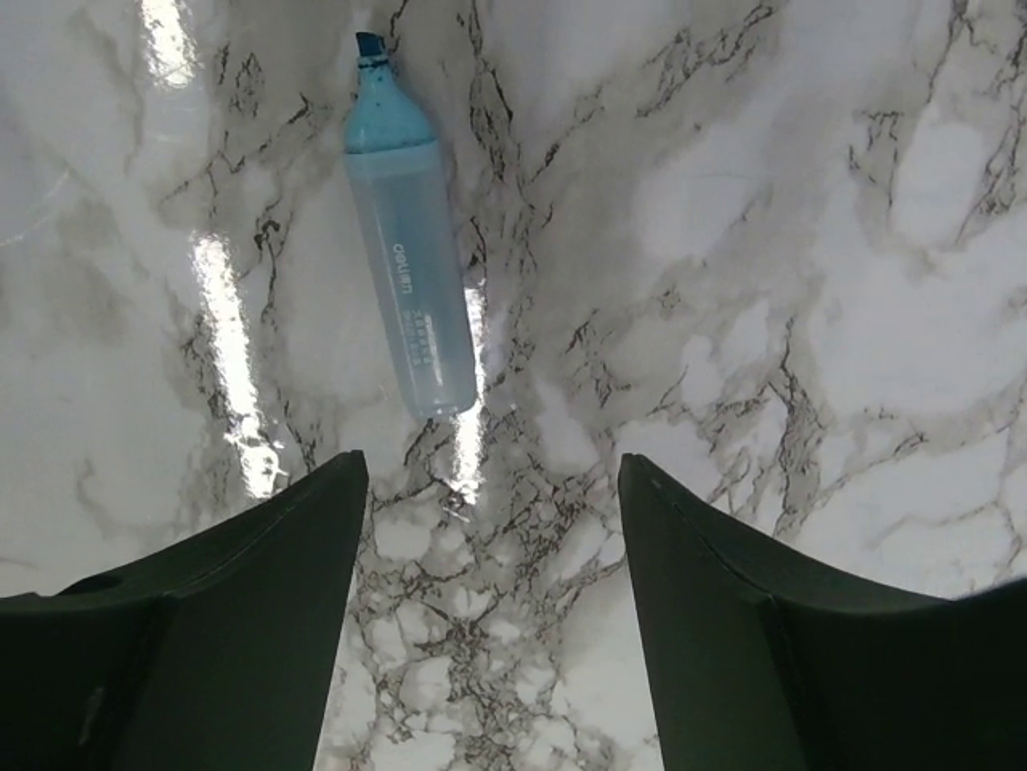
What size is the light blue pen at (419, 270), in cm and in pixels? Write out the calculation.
Actual span ≈ 10.6 cm
Opposite edges: (362, 32), (454, 413)
Span in the image = √((454 − 362)² + (413 − 32)²) = 392 px
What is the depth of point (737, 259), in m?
0.188
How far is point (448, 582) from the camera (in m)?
0.249
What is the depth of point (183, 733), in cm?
7.3
